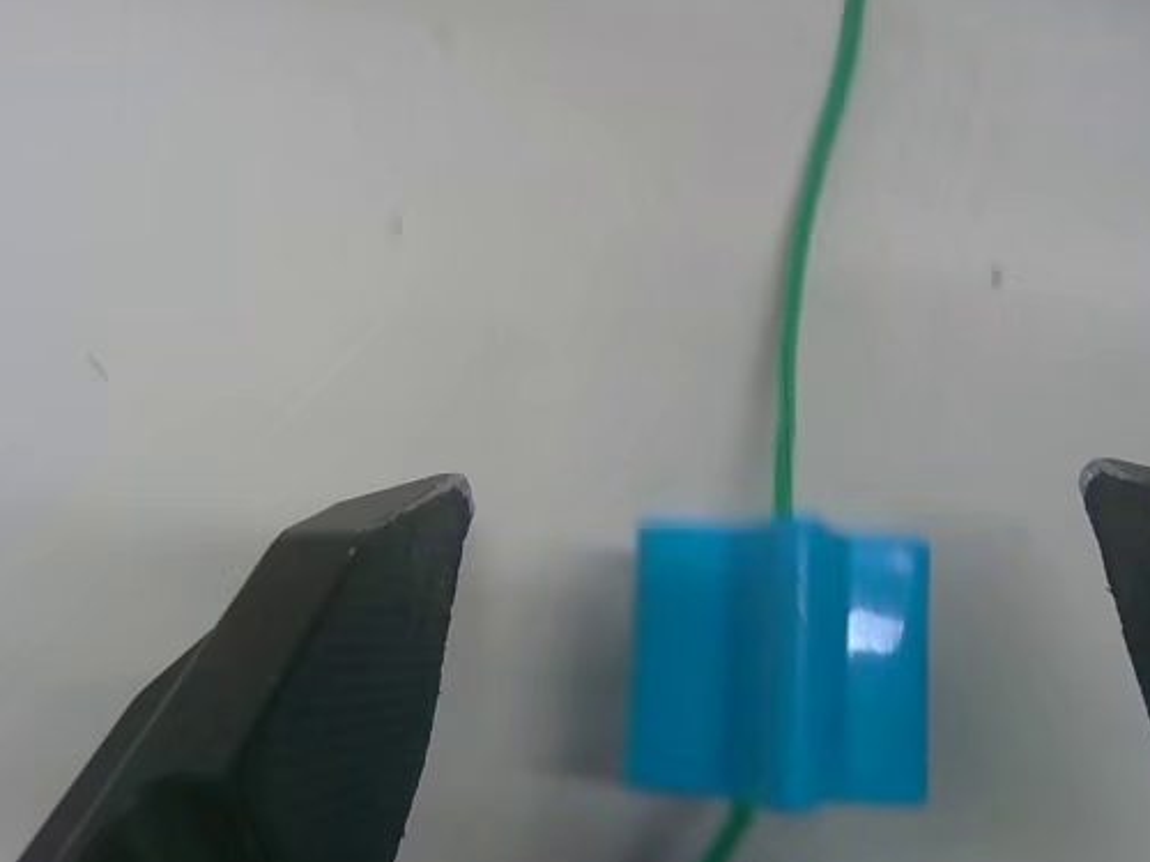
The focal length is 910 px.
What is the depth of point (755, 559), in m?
0.09
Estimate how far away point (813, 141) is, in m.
0.13
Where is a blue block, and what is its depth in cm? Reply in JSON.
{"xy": [780, 630], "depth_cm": 8.4}
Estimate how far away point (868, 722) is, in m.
0.09
